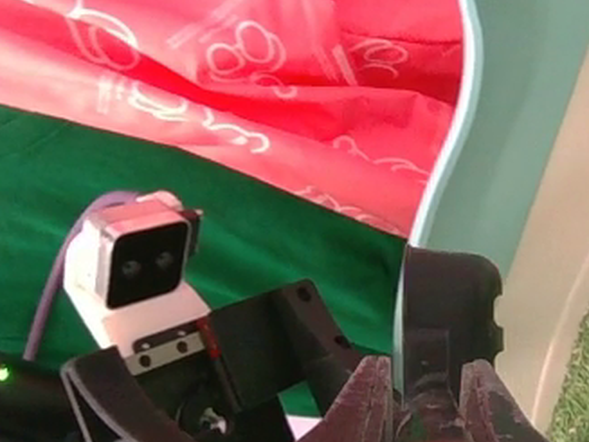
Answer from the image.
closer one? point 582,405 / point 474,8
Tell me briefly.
Going with point 474,8.
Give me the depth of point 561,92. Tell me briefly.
About 37.6 centimetres from the camera.
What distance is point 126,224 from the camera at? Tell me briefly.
Close to 36.0 centimetres.
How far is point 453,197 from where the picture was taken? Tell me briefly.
Roughly 36.3 centimetres.
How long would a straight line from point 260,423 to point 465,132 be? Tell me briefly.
roughly 17.1 centimetres
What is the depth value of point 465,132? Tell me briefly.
About 34.8 centimetres from the camera.
